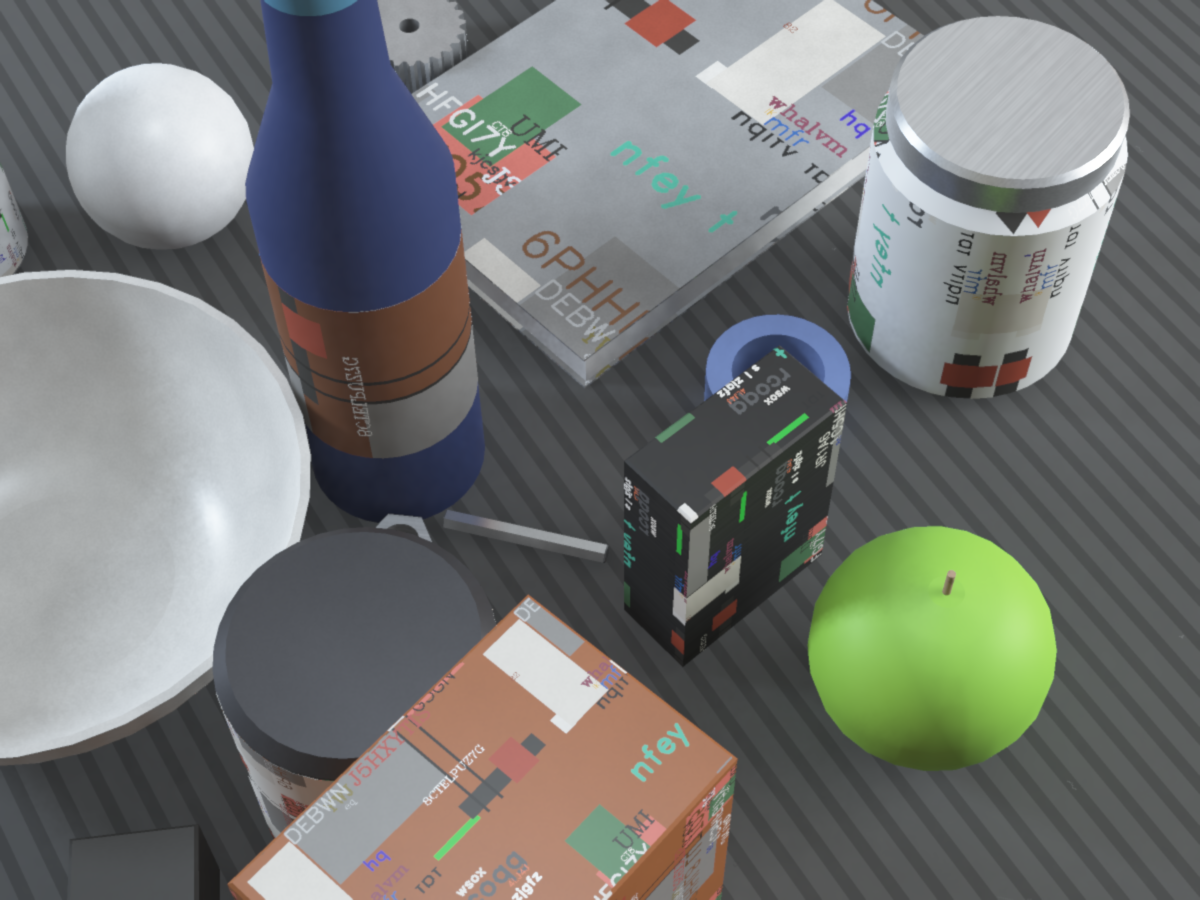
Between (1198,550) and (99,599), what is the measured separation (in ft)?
1.190

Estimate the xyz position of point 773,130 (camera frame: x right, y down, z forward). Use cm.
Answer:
(6.6, -12.1, 71.3)

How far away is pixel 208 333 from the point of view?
0.618m

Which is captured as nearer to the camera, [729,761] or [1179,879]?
[729,761]

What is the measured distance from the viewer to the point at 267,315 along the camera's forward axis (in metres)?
0.687

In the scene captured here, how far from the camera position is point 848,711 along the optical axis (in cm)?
55.1

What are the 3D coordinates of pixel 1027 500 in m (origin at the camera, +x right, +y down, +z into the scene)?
(0.145, 0.017, 0.639)

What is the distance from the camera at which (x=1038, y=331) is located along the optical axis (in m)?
0.630

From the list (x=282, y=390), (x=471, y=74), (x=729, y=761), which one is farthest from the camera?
(x=471, y=74)

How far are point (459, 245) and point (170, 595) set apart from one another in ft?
0.521

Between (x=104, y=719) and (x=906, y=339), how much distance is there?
0.290 m

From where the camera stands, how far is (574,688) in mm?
415

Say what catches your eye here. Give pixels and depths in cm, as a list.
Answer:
- jar (985, 204): 57.9 cm

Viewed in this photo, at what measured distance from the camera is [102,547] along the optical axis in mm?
627

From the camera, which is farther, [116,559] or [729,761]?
[116,559]

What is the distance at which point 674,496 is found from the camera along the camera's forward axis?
535mm

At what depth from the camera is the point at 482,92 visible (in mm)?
726

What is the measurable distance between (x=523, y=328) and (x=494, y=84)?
4.28 inches
